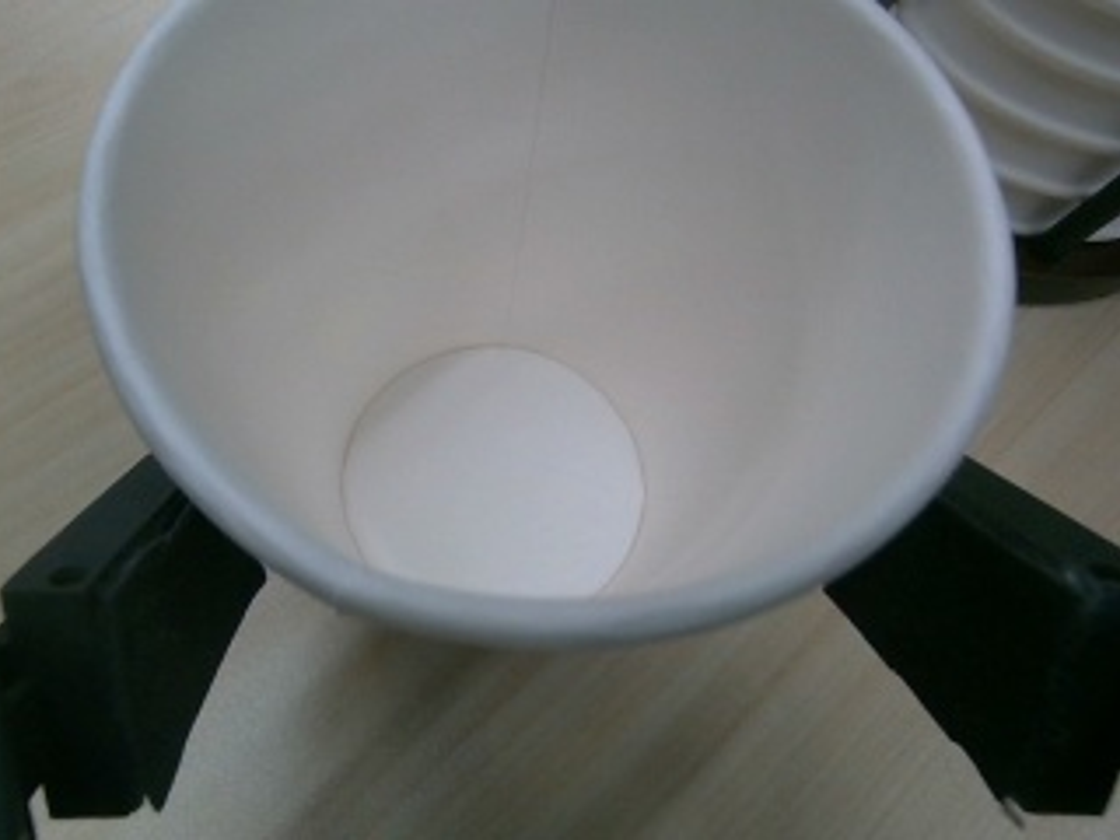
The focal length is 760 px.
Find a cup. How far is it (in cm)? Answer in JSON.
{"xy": [551, 316], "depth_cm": 15.1}
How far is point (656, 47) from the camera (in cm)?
9.2
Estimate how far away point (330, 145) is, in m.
0.097
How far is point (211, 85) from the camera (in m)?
0.081
